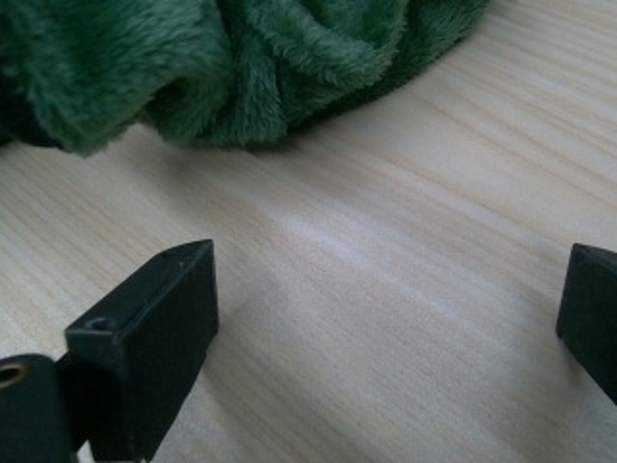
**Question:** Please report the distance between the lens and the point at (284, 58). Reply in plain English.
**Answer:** The point at (284, 58) has a depth from the camera of 0.114 meters.

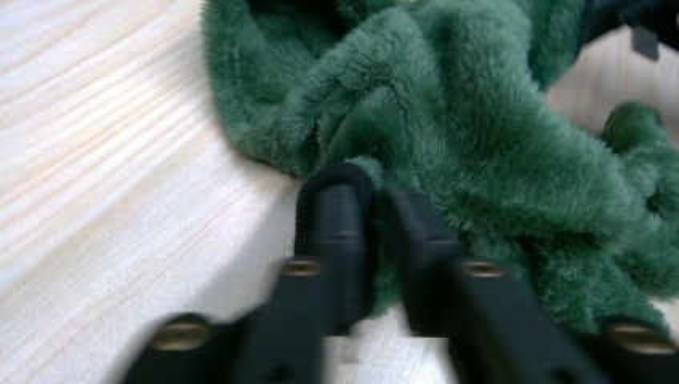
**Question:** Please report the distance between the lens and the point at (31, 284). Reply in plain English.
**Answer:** The point at (31, 284) has a depth from the camera of 0.105 meters.

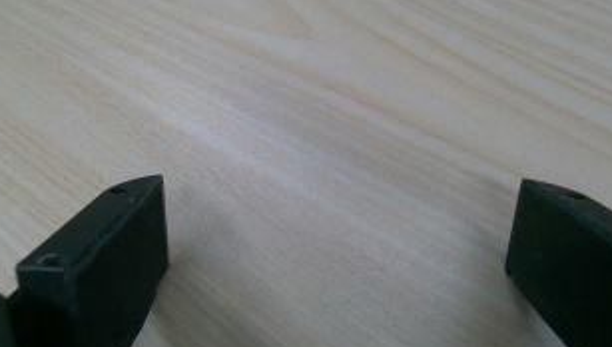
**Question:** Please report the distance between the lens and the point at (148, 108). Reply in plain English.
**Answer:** The point at (148, 108) has a depth from the camera of 0.128 meters.

